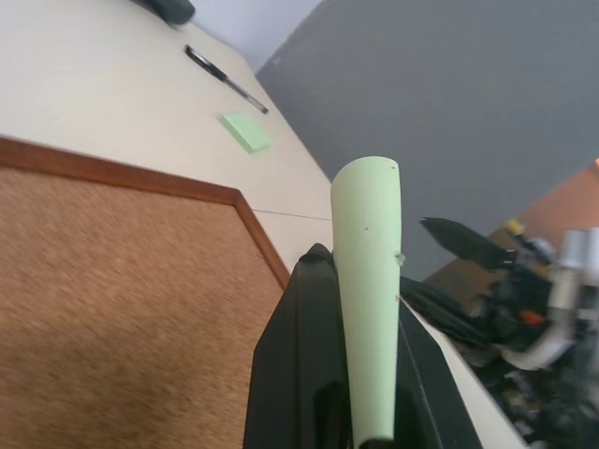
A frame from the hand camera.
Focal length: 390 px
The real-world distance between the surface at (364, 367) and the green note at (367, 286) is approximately 13 millimetres.
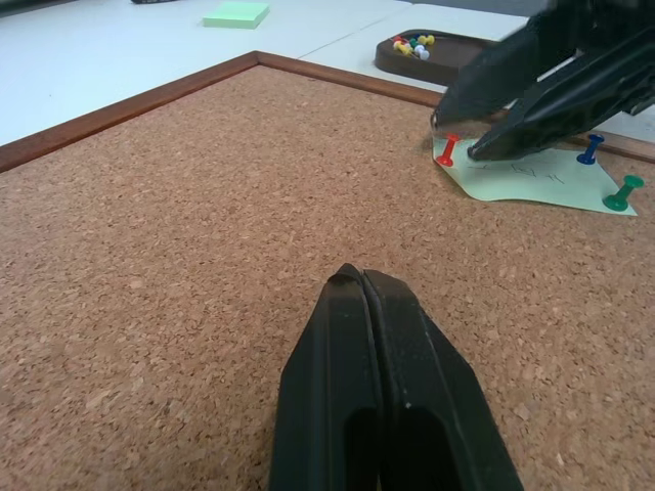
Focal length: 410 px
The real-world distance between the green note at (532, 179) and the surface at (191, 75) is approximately 205 millimetres.
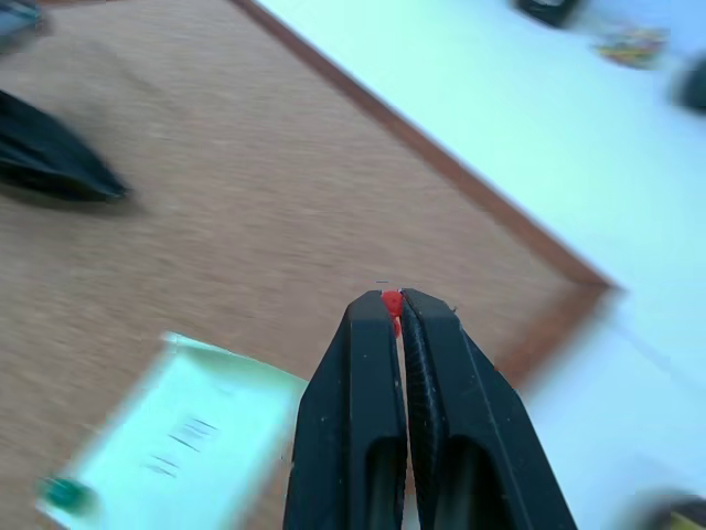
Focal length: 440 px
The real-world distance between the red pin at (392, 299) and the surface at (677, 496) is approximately 173 millimetres.
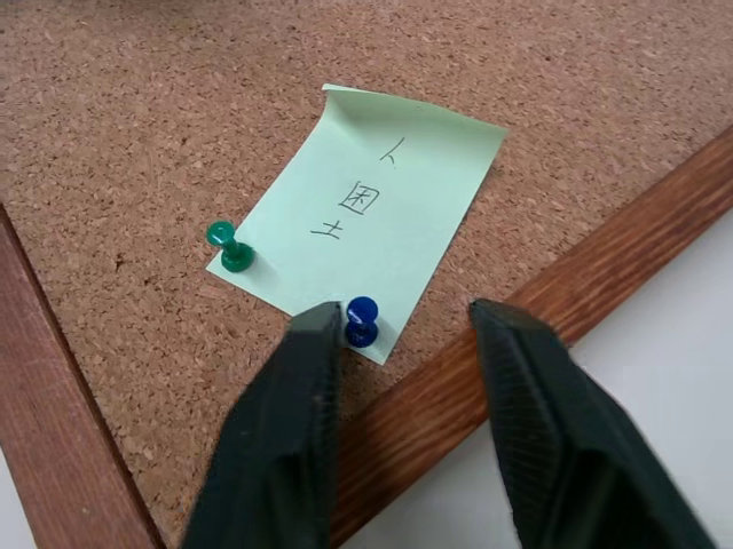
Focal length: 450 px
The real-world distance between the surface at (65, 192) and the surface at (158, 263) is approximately 38 millimetres.
